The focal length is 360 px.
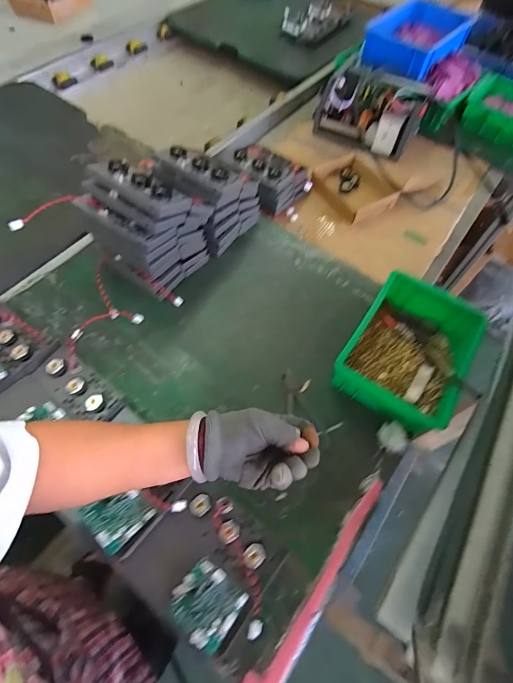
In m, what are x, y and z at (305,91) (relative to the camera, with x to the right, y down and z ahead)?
(0.150, -0.763, 1.089)

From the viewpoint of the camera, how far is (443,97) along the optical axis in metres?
0.953

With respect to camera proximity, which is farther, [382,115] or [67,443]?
[382,115]

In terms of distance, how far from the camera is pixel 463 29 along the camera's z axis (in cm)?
97.6

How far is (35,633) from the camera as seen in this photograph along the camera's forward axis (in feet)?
1.098

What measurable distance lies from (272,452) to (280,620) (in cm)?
24.5

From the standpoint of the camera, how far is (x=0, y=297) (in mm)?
635

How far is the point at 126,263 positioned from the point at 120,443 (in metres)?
0.401

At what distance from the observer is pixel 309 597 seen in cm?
44.8

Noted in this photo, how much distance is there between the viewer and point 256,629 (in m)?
0.411

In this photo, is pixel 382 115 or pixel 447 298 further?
pixel 382 115

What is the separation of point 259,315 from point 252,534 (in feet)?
1.170

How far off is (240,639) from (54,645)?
0.688 feet

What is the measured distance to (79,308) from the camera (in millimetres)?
639

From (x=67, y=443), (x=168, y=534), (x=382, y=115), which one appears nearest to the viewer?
(x=67, y=443)

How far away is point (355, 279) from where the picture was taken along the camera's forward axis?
0.714 m

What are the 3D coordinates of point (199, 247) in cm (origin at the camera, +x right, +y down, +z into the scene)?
(-10.7, -17.8, 67.3)

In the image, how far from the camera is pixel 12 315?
59.5cm

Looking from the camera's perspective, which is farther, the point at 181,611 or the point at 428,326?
the point at 428,326

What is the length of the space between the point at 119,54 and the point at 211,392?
122.0 cm

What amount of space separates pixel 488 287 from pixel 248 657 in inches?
62.84

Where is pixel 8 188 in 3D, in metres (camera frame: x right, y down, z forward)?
(-0.530, -0.327, 0.762)

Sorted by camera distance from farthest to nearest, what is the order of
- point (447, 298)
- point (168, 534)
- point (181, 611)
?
point (447, 298) → point (168, 534) → point (181, 611)
